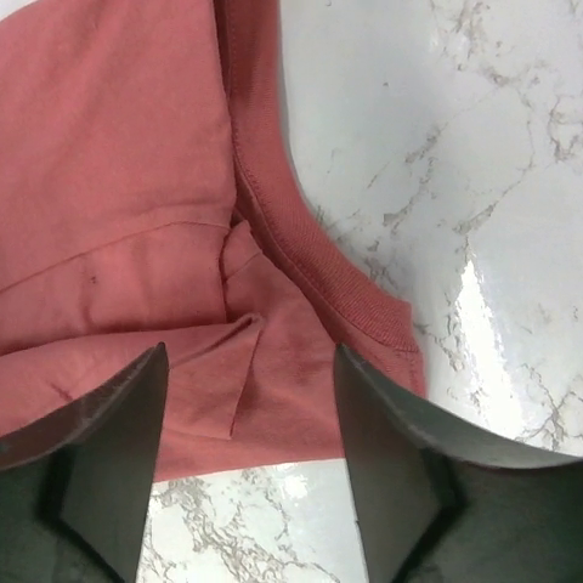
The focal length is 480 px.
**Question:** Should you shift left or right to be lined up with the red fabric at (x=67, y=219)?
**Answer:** left

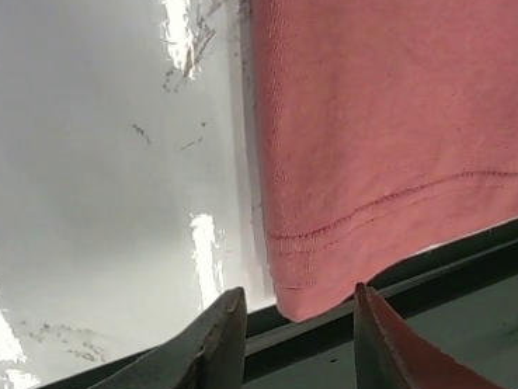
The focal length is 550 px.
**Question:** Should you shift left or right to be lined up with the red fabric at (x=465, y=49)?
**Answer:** right

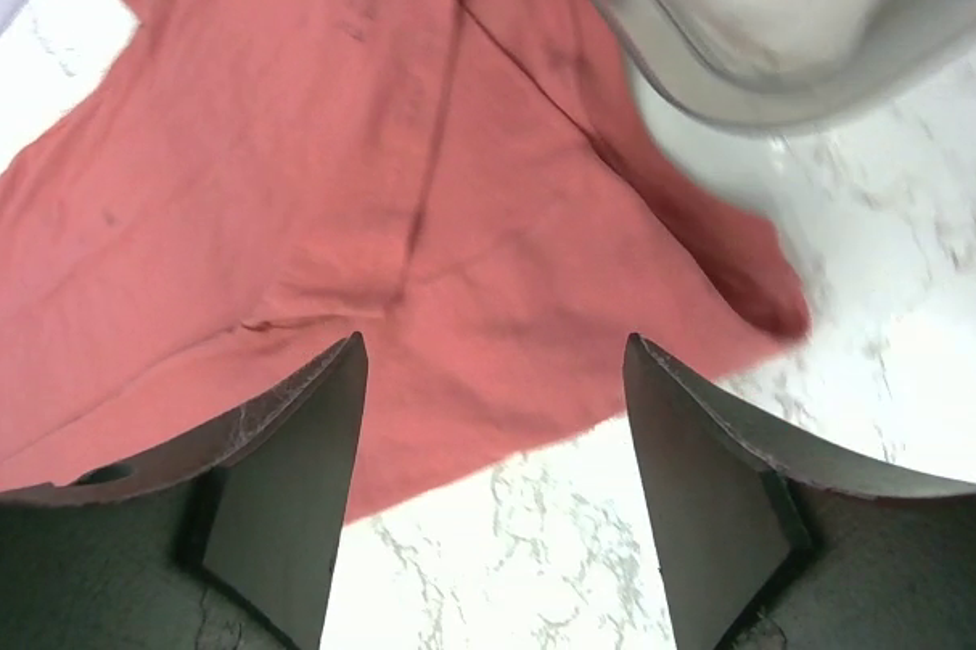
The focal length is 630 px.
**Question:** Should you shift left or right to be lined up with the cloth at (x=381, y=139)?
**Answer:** left

